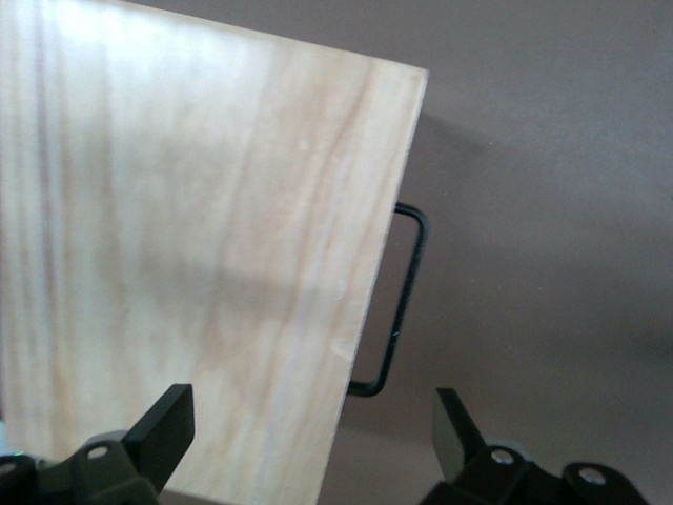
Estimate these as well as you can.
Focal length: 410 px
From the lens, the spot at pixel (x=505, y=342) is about 493 millimeters away.
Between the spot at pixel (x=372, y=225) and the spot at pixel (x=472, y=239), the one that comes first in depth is the spot at pixel (x=372, y=225).
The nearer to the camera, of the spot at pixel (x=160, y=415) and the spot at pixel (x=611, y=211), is the spot at pixel (x=160, y=415).
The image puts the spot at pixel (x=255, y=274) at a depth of 269 millimeters.
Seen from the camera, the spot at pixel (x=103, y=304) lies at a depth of 284 millimeters.
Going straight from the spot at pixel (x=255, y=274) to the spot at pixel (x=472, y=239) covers 285 millimeters.
